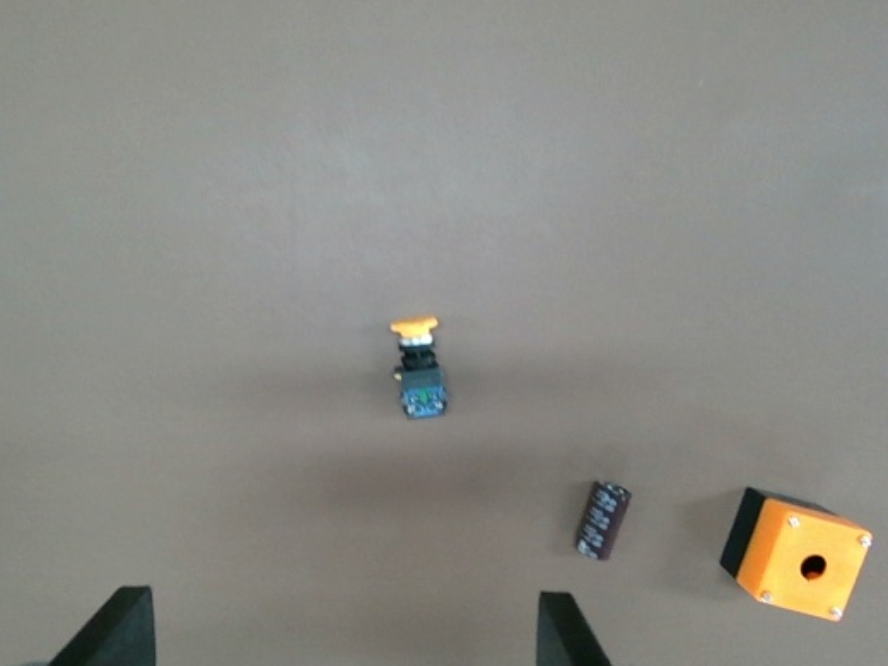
<question>Estimate how far the orange-capped button sits to the left or right of the gripper tips.
A. right 3.5 centimetres
B. left 3.5 centimetres</question>
<answer>A.</answer>
<question>How far does the arm still need to advance before the fingertips are even with the orange-capped button?
A. 10.8 centimetres
B. 20.1 centimetres
C. 37.5 centimetres
D. 69.9 centimetres</question>
<answer>C.</answer>
<question>As the gripper's camera sees it, which way, up or down, to aim at the orange-capped button?
A. down
B. up</question>
<answer>B.</answer>
